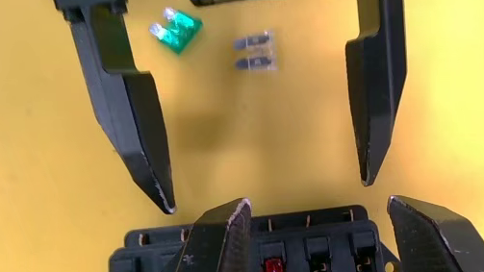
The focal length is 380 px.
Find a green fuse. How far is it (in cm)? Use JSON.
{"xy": [183, 28], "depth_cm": 16.1}
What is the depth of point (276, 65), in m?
0.162
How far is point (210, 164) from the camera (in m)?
0.154
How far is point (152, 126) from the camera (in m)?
0.126
